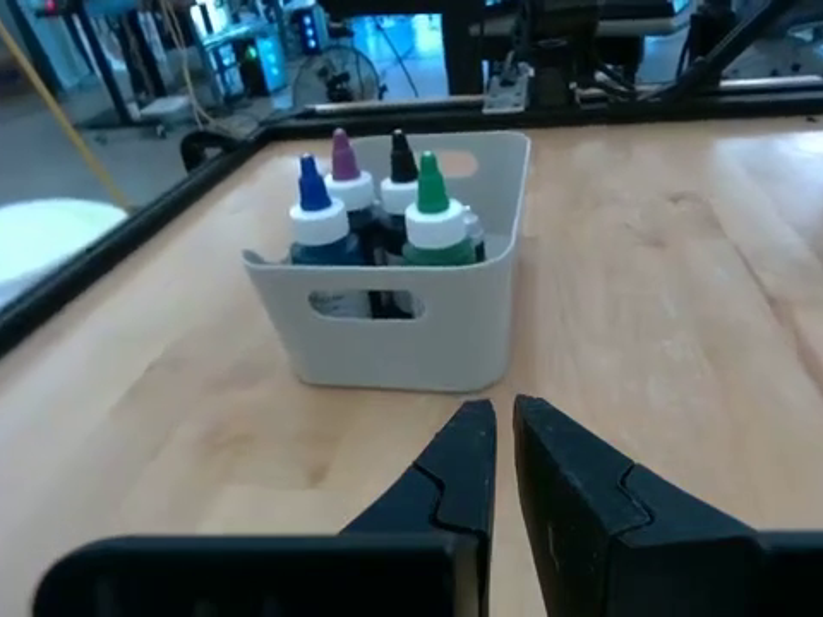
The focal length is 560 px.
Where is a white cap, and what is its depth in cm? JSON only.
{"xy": [436, 230], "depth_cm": 25.0}
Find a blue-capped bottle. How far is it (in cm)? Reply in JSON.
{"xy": [326, 242], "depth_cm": 26.7}
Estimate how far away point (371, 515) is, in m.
0.063
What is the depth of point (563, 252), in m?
0.413
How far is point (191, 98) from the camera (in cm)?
372.0
